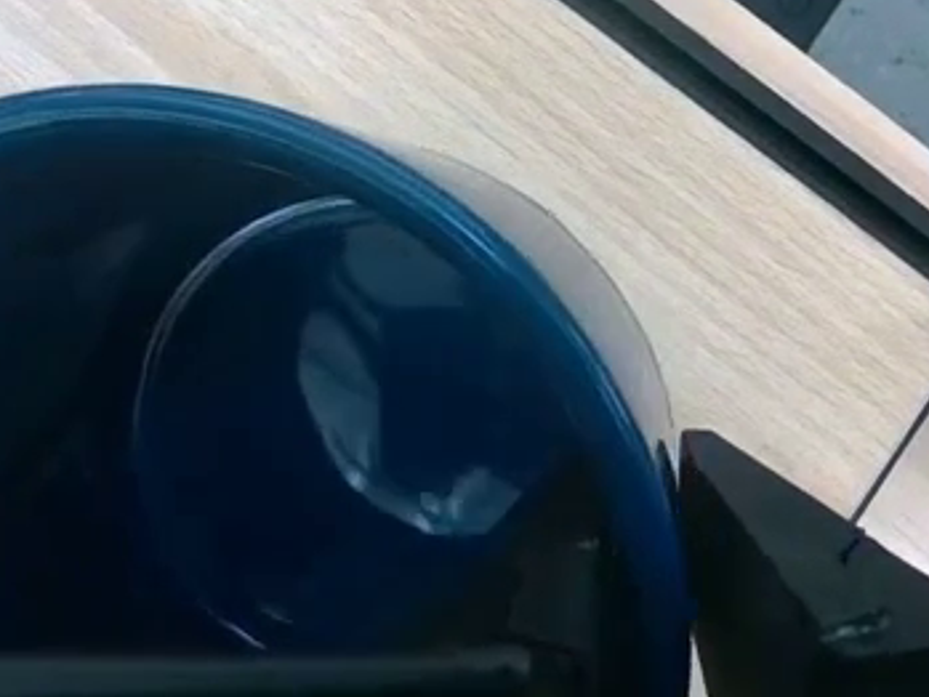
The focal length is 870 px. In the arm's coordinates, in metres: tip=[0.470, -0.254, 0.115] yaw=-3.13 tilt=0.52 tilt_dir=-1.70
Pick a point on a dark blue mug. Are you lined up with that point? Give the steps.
Dark blue mug: pixel (161, 360)
Where the gripper would land: (634, 461)
Offset right in the image: about -0.077 m
Offset up in the image: about 0.017 m
Image right, in the arm's axes = (cos(yaw), sin(yaw)) = (cos(-3.13), sin(-3.13)) = (-1.000, -0.012)
Image up, in the arm's axes = (-sin(yaw), cos(yaw)) = (0.012, -1.000)
Move = offset right * image right + offset up * image up = -0.077 * (-1.000, -0.012) + 0.017 * (0.012, -1.000) = (0.077, -0.016) m
New position = tip + move = (0.470, -0.254) + (0.077, -0.016) = (0.547, -0.270) m
Length of the move = sqrt(0.077^2 + (-0.016)^2) = 0.079 m
Lined up (within 0.02 m)? 0.079 >= 0.02, so no
